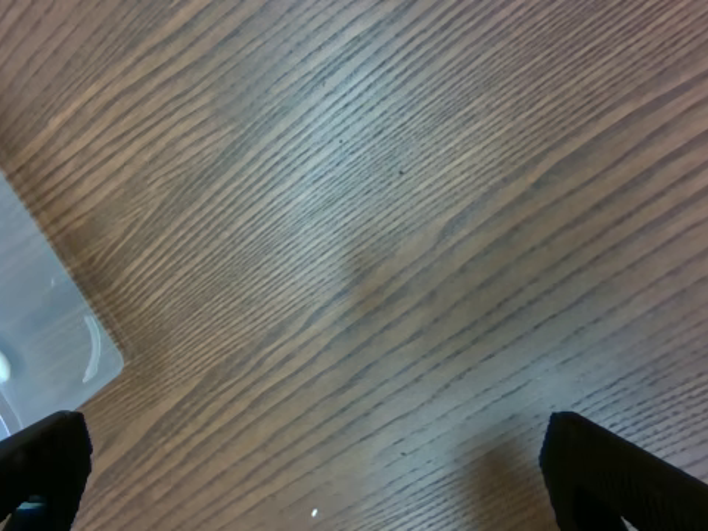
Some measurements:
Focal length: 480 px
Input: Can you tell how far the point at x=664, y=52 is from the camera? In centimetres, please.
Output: 20.4 centimetres
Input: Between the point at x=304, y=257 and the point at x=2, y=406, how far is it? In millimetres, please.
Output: 221 millimetres
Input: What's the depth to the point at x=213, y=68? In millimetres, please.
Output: 230 millimetres
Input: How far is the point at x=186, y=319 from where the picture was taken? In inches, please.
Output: 10.0 inches
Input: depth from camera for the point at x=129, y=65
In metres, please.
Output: 0.235 metres
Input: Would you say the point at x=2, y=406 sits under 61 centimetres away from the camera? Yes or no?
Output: yes
